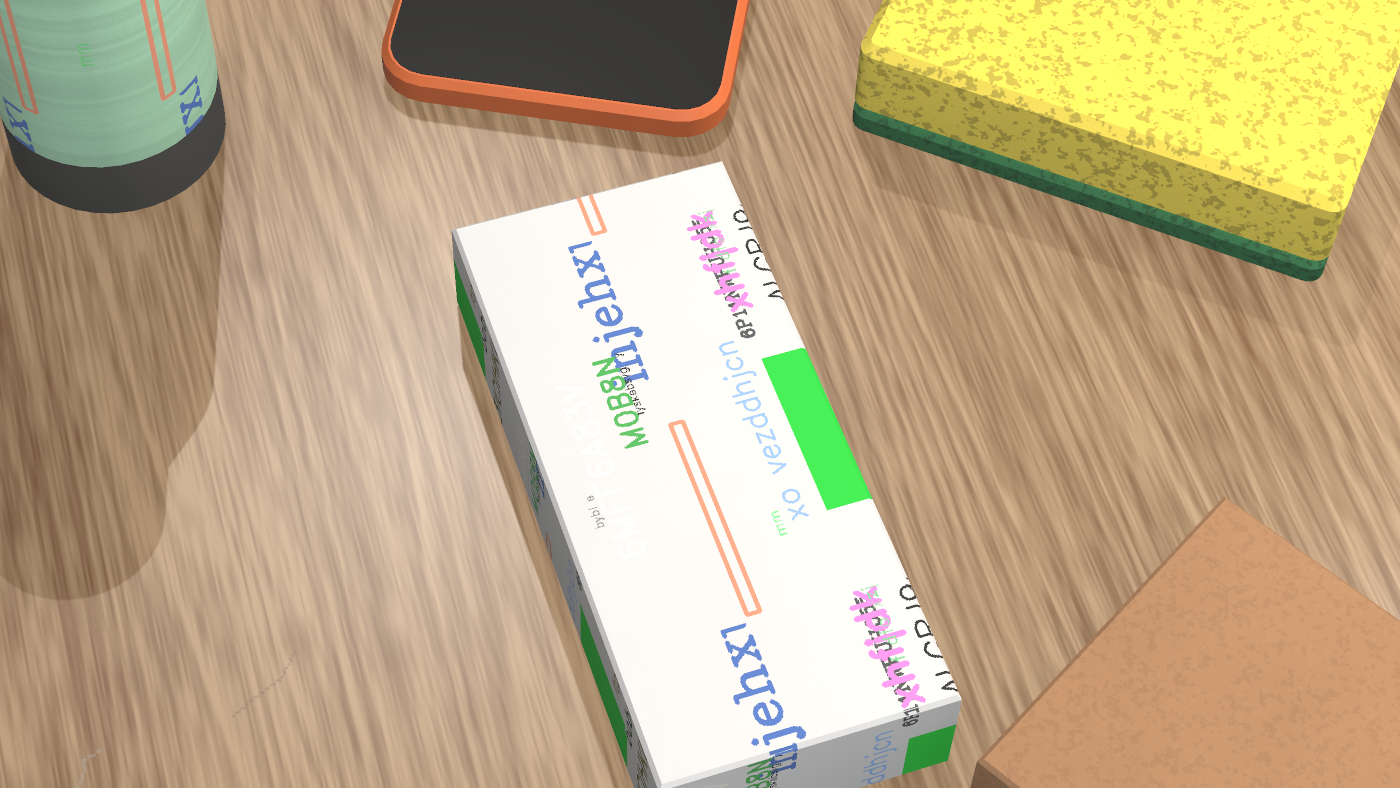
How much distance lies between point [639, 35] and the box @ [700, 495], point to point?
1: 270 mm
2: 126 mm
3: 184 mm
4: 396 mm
2
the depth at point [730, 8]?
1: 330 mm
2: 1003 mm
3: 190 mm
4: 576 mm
4
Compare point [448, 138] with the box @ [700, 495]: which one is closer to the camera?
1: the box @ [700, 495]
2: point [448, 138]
1
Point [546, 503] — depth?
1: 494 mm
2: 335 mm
1
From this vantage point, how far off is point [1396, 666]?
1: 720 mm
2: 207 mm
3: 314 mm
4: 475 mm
4
